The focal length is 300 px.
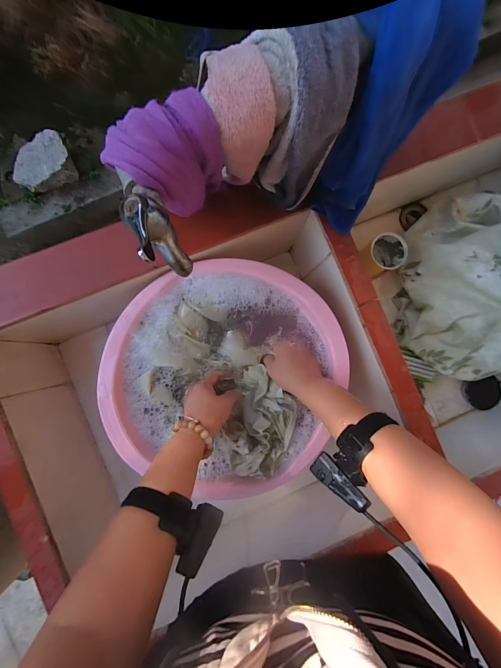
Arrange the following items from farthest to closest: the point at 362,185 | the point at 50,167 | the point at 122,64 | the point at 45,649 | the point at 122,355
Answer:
1. the point at 122,64
2. the point at 50,167
3. the point at 122,355
4. the point at 362,185
5. the point at 45,649

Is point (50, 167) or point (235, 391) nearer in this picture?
point (235, 391)

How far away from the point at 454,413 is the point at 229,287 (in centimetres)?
53.8

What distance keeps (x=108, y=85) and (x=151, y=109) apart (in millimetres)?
1405

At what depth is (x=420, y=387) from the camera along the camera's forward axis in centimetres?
59.7

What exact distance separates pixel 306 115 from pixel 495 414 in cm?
64.1

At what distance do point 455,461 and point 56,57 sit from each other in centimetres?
187.9

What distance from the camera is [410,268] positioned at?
585mm

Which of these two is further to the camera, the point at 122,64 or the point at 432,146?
the point at 122,64

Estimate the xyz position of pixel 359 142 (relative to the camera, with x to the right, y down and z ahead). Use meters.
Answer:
(0.110, -0.194, 0.304)

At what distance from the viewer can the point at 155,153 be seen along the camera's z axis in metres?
0.23

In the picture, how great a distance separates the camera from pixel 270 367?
45.4 centimetres

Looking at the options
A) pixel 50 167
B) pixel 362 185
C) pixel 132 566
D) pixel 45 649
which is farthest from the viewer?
pixel 50 167

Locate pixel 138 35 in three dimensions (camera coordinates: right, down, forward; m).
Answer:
(-0.466, -1.239, 1.249)

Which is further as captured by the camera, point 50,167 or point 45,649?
point 50,167

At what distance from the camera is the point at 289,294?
0.47 meters

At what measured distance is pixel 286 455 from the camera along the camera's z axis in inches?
17.41

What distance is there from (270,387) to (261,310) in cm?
12.0

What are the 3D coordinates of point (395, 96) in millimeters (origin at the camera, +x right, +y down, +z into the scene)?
(127, -207, 263)

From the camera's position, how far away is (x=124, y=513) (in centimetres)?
29.4

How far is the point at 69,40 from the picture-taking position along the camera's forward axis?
121.4 cm

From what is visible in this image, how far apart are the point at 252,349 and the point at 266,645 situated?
341mm

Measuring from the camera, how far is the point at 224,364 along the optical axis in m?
0.47
